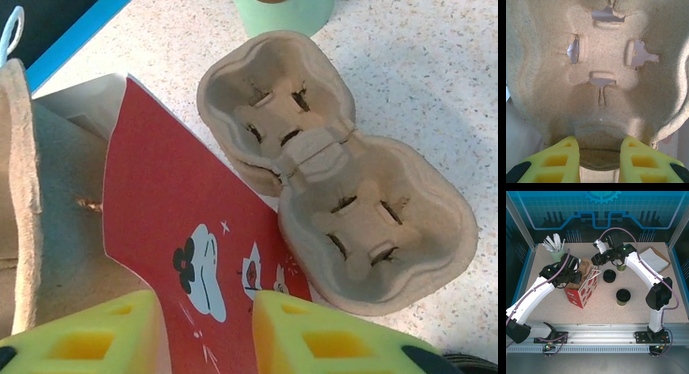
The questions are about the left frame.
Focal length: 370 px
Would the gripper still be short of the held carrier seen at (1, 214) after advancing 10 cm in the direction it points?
No
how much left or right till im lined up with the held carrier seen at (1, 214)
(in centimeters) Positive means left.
9.0
